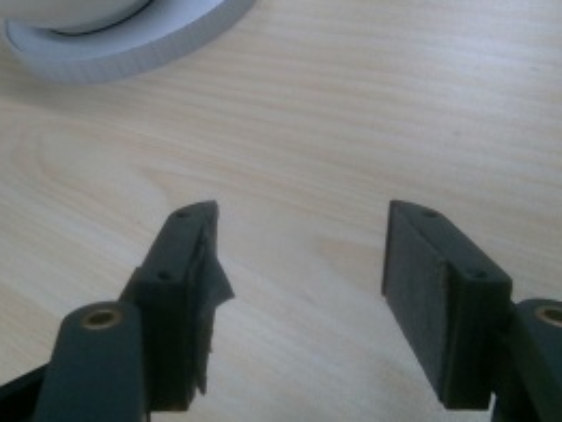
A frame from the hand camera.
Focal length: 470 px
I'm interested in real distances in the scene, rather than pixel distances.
The spot at pixel (x=145, y=296) and the spot at pixel (x=97, y=334) are 1.0 centimetres apart.
Behind the spot at pixel (x=255, y=354), at a greater camera distance, sits the spot at pixel (x=158, y=93), by 8.5 centimetres.
Depth-wise, of the spot at pixel (x=300, y=358) and the spot at pixel (x=97, y=334), the nearer is the spot at pixel (x=97, y=334).
